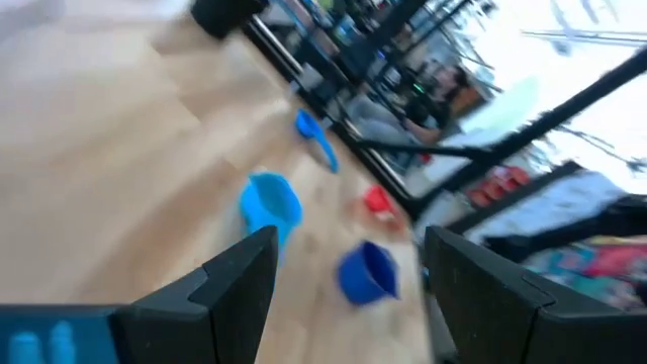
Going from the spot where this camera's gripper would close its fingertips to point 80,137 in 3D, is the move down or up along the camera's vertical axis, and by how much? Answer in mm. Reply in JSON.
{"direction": "up", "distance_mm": 56}

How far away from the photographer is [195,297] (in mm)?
60

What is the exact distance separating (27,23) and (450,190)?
2.518ft

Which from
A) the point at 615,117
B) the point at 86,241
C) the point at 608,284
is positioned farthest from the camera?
the point at 615,117

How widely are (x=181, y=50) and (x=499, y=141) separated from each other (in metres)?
0.658

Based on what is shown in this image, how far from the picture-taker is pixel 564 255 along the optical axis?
2.639 meters

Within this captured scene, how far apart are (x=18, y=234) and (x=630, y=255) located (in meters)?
3.204

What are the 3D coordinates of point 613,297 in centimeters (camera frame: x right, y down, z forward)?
(189.5, 74.4, 213.6)

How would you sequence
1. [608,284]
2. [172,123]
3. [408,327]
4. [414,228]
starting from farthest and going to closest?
1. [608,284]
2. [414,228]
3. [408,327]
4. [172,123]

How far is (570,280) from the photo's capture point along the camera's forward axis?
2408 mm

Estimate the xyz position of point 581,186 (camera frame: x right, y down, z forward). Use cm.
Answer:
(237.4, 1.6, 300.1)

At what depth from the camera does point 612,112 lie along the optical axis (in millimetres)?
3730

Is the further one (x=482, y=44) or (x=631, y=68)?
(x=482, y=44)

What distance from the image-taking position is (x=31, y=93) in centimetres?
24.3

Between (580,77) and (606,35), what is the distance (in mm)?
536

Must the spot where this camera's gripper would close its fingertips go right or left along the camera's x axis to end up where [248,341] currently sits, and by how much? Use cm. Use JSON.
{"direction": "left", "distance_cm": 2.8}

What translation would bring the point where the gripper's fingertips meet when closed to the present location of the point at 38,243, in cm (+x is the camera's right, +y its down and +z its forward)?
(-17.8, 1.5, 8.0)

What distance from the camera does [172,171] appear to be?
0.999 feet

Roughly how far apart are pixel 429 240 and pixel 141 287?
20.2 cm

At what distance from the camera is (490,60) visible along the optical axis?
487.3 cm

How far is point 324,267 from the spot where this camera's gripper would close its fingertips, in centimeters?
30.0

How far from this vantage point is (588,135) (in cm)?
389.2

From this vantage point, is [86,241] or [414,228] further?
[414,228]

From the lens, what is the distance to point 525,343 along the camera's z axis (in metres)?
0.061

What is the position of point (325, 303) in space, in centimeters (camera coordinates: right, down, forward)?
(0.0, 13.0, 35.8)

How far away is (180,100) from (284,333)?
0.280 m

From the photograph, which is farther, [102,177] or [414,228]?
[414,228]
